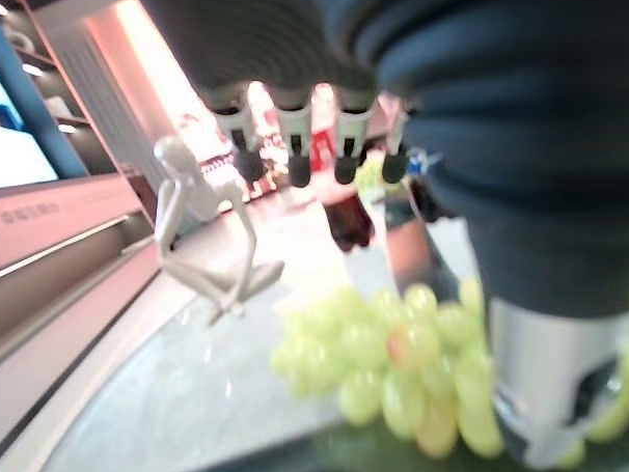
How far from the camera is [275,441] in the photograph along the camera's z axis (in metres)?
0.176

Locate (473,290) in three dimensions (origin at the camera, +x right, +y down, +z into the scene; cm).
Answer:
(8.8, 3.1, 17.6)

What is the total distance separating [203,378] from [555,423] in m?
0.246

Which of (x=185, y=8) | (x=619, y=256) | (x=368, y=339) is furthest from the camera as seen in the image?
(x=368, y=339)

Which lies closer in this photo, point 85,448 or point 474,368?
point 474,368

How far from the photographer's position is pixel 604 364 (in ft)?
0.191

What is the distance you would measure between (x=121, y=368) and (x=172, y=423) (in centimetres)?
13.3

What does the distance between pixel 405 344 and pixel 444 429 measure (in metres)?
0.039

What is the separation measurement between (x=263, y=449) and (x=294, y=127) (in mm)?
169

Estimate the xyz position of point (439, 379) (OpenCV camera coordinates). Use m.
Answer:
(0.057, 0.066, 0.144)

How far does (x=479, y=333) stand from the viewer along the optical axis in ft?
0.486

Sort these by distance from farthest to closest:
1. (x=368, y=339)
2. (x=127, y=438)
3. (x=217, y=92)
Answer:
1. (x=127, y=438)
2. (x=368, y=339)
3. (x=217, y=92)

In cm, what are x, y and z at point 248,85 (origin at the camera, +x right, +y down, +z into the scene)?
(-1.9, -4.3, 9.5)

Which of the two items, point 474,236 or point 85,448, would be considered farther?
point 85,448

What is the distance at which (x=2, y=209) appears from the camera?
1.344m

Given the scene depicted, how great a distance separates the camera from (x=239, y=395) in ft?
0.732

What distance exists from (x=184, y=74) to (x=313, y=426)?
0.576 ft

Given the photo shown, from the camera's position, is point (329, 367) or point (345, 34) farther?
point (329, 367)

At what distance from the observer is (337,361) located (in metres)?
0.180

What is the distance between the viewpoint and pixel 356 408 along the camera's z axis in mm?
163

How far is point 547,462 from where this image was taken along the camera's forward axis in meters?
0.079

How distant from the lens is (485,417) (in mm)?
129
